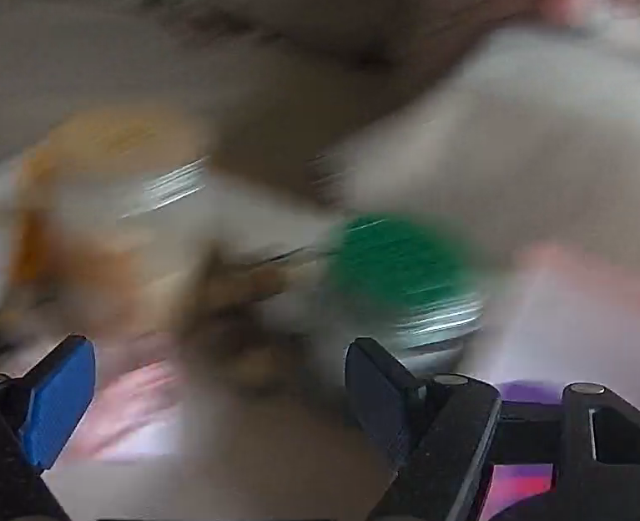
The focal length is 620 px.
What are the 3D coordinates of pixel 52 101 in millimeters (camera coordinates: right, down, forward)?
(-317, -188, 676)

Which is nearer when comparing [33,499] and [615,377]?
[33,499]

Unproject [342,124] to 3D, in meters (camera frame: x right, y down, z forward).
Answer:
(0.029, -0.162, 0.739)

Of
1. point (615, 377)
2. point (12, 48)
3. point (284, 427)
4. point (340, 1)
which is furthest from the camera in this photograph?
point (340, 1)

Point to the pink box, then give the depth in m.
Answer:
[627,331], 0.308 m

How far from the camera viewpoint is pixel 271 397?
0.960 ft

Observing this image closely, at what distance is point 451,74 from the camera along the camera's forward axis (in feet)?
1.240

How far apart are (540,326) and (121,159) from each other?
233 mm

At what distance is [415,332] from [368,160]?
0.550ft

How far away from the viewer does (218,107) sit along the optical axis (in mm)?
717

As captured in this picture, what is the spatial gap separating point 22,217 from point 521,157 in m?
0.297

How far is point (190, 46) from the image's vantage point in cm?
88.8

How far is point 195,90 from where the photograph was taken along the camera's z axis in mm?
752

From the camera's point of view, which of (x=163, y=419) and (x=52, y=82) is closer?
(x=163, y=419)

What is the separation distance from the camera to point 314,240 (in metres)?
0.406

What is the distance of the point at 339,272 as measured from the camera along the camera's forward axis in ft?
0.837

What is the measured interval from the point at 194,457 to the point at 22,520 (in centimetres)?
21.3

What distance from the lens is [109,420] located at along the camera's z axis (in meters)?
0.241
